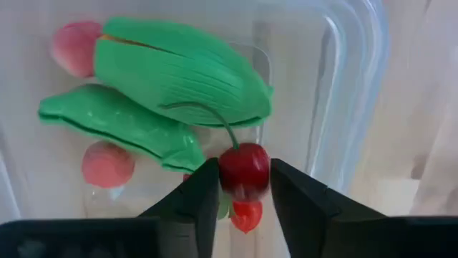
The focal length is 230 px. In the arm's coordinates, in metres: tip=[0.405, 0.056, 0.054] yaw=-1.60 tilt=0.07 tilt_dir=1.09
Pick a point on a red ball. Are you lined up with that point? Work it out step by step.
Red ball: at (244, 162)
Spot straight below the gripper: (251, 169)
Offset right in the image ≈ -0.003 m
Offset up in the image ≈ 0.005 m
Image right, in the arm's axes = (cos(yaw), sin(yaw)) = (cos(-1.60), sin(-1.60)) = (-0.029, -1.000)
Image up, in the arm's axes = (-sin(yaw), cos(yaw)) = (1.000, -0.029)
Move = offset right × image right + offset up × image up = -0.003 × (-0.029, -1.000) + 0.005 × (1.000, -0.029) = (0.005, 0.003) m
Target = tip + move = (0.405, 0.056) + (0.005, 0.003) = (0.410, 0.059) m
Distance to move = √(0.005² + 0.003²) = 0.006 m
Lined up (within 0.02 m)? 0.006 < 0.02, so yes
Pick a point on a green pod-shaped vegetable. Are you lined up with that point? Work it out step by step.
Green pod-shaped vegetable: at (167, 64)
Spot straight below the gripper: (251, 169)
Offset right in the image ≈ -0.041 m
Offset up in the image ≈ 0.046 m
Image right, in the arm's axes = (cos(yaw), sin(yaw)) = (cos(-1.60), sin(-1.60)) = (-0.029, -1.000)
Image up, in the arm's axes = (-sin(yaw), cos(yaw)) = (1.000, -0.029)
Move = offset right × image right + offset up × image up = -0.041 × (-0.029, -1.000) + 0.046 × (1.000, -0.029) = (0.047, 0.040) m
Target = tip + move = (0.405, 0.056) + (0.047, 0.040) = (0.452, 0.096) m
Distance to move = √(0.047² + 0.040²) = 0.062 m
Lined up (within 0.02 m)? 0.062 ≥ 0.02, so no
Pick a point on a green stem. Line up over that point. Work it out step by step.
Green stem: at (188, 103)
Spot straight below the gripper: (251, 169)
Offset right in the image ≈ -0.033 m
Offset up in the image ≈ 0.025 m
Image right, in the arm's axes = (cos(yaw), sin(yaw)) = (cos(-1.60), sin(-1.60)) = (-0.029, -1.000)
Image up, in the arm's axes = (-sin(yaw), cos(yaw)) = (1.000, -0.029)
Move = offset right × image right + offset up × image up = -0.033 × (-0.029, -1.000) + 0.025 × (1.000, -0.029) = (0.026, 0.032) m
Target = tip + move = (0.405, 0.056) + (0.026, 0.032) = (0.431, 0.088) m
Distance to move = √(0.026² + 0.032²) = 0.041 m
Lined up before the move (within 0.02 m)? 0.041 ≥ 0.02, so no
